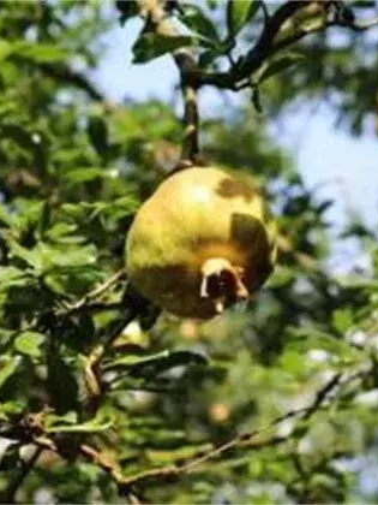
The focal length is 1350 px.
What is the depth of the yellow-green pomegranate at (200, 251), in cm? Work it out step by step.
Edge pixels: (202, 165), (202, 320)
Real size ≈ 21.5 cm
Apparent size = 320 − 165 = 155 px
Distance from the camera = focal length × real size / apparent size = 1350 × 21.5 / 155 = 187.3 cm
